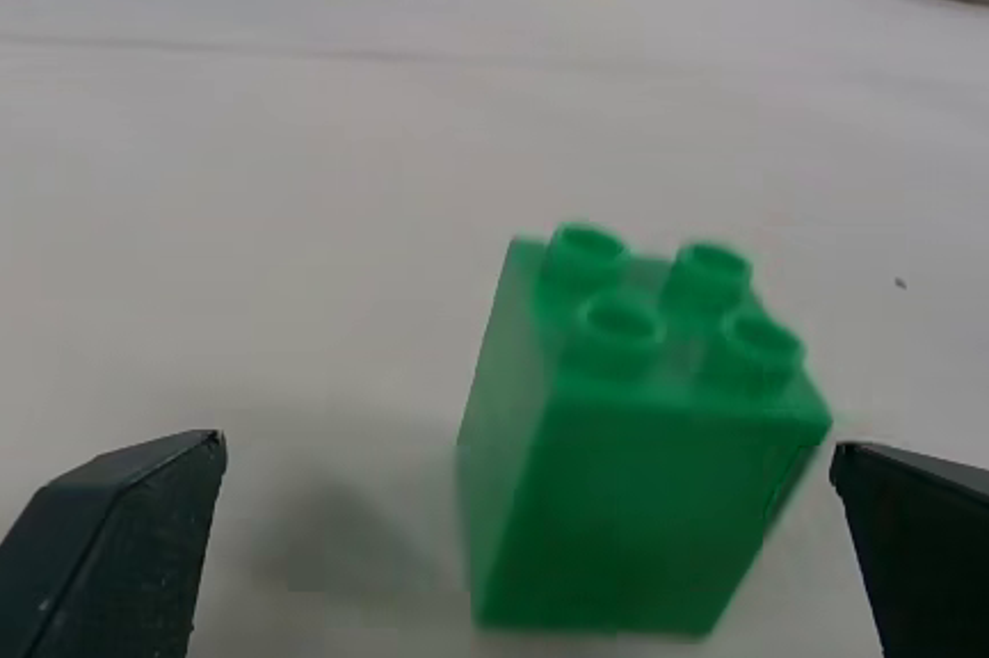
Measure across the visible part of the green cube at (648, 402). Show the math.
Actual span ~ 4.7 cm
Endpoints: (614, 634), (669, 261)
Apparent span = sqrt((669 - 614)**2 + (634 - 261)**2) = 377 px
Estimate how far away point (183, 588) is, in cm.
8.9
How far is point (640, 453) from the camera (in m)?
0.097
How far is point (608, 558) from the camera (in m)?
0.107
